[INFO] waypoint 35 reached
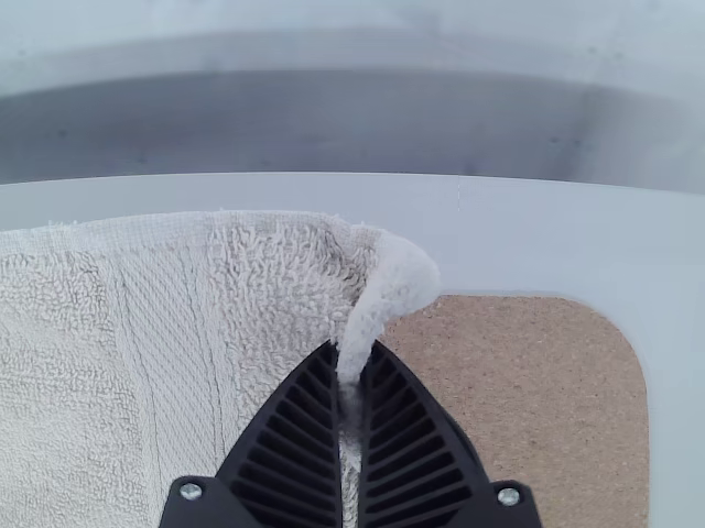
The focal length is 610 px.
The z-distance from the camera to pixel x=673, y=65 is 0.480 metres.
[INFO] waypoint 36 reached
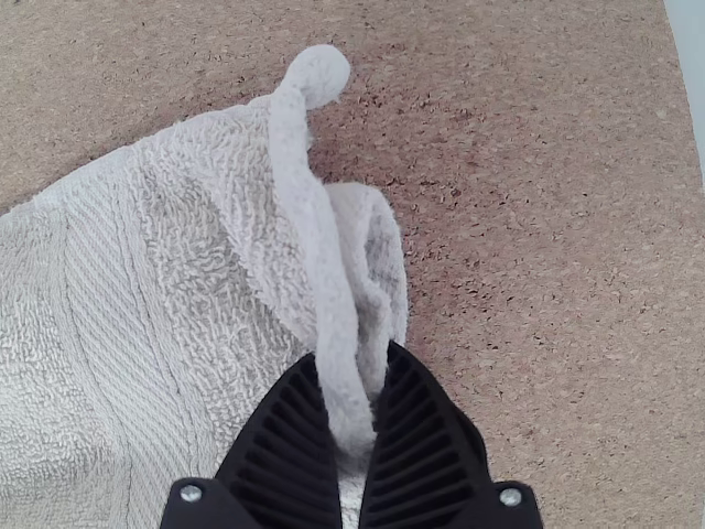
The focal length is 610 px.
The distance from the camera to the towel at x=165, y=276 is 0.124 metres.
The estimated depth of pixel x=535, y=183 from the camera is 0.124 metres.
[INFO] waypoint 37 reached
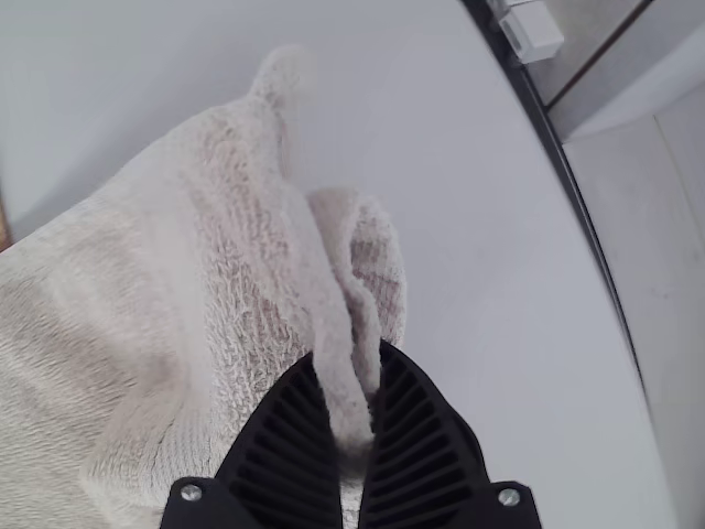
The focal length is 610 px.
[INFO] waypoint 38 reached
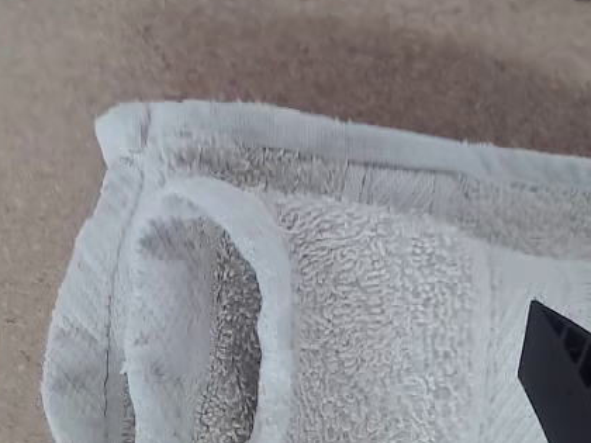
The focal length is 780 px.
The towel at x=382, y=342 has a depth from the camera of 0.180 metres.
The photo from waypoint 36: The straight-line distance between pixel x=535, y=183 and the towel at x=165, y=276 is 0.081 metres.
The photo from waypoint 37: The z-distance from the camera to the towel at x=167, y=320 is 0.183 metres.
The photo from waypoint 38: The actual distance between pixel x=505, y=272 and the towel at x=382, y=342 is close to 0.037 metres.
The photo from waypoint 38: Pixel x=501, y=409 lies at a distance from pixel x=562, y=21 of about 0.110 metres.
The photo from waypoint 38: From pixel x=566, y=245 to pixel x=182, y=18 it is 0.119 metres.
